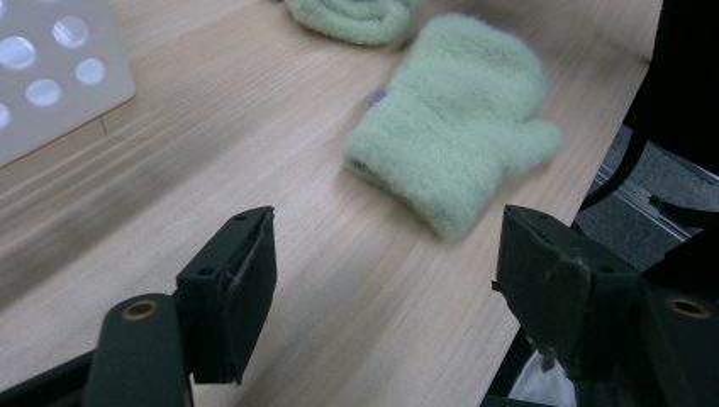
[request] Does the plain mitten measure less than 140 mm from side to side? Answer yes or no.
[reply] yes
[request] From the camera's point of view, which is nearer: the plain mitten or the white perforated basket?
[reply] the white perforated basket
